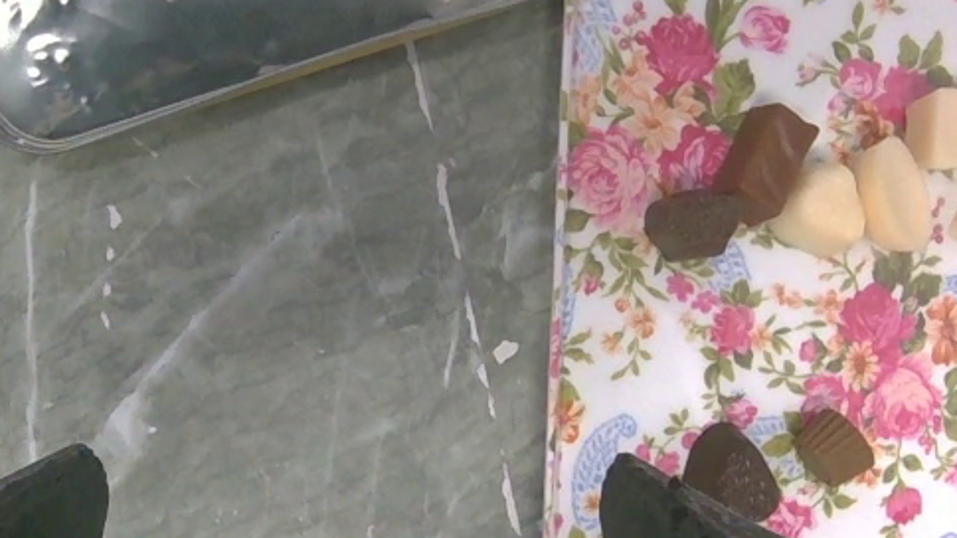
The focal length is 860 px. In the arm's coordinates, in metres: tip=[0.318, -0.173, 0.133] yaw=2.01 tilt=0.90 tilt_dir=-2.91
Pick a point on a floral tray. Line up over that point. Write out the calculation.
Floral tray: at (750, 2)
Spot straight below the gripper: (264, 411)
Gap right in the image ~ 0.162 m
Gap up in the image ~ 0.139 m
Image right, in the arm's axes = (cos(yaw), sin(yaw)) = (cos(2.01), sin(2.01)) = (-0.425, 0.905)
Image up, in the arm's axes = (-sin(yaw), cos(yaw)) = (-0.905, -0.425)
Move = gap right * image right + gap up * image up = 0.162 * (-0.425, 0.905) + 0.139 * (-0.905, -0.425) = (-0.195, 0.088) m
Goal = tip + move = (0.318, -0.173) + (-0.195, 0.088) = (0.123, -0.085) m
Length of the move = sqrt((-0.195)**2 + 0.088**2) = 0.214 m
Lined up to begin with (within 0.02 m)? 0.214 >= 0.02, so no
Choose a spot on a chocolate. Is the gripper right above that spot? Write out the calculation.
Chocolate: at (760, 169)
Spot straight below the gripper: (264, 411)
Gap right in the image ~ 0.157 m
Gap up in the image ~ 0.081 m
Image right, in the arm's axes = (cos(yaw), sin(yaw)) = (cos(2.01), sin(2.01)) = (-0.425, 0.905)
Image up, in the arm's axes = (-sin(yaw), cos(yaw)) = (-0.905, -0.425)
Move = gap right * image right + gap up * image up = 0.157 * (-0.425, 0.905) + 0.081 * (-0.905, -0.425) = (-0.140, 0.108) m
Goal = tip + move = (0.318, -0.173) + (-0.140, 0.108) = (0.178, -0.065) m
Length of the move = sqrt((-0.140)**2 + 0.108**2) = 0.177 m
Lined up (within 0.02 m)? 0.177 >= 0.02, so no
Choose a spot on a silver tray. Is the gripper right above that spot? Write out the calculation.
Silver tray: at (131, 0)
Spot straight below the gripper: (264, 411)
Gap right in the image ~ -0.041 m
Gap up in the image ~ 0.120 m
Image right, in the arm's axes = (cos(yaw), sin(yaw)) = (cos(2.01), sin(2.01)) = (-0.425, 0.905)
Image up, in the arm's axes = (-sin(yaw), cos(yaw)) = (-0.905, -0.425)
Move = gap right * image right + gap up * image up = -0.041 * (-0.425, 0.905) + 0.120 * (-0.905, -0.425) = (-0.091, -0.088) m
Goal = tip + move = (0.318, -0.173) + (-0.091, -0.088) = (0.227, -0.261) m
Length of the move = sqrt((-0.091)**2 + (-0.088)**2) = 0.127 m
Lined up (within 0.02 m)? 0.127 >= 0.02, so no
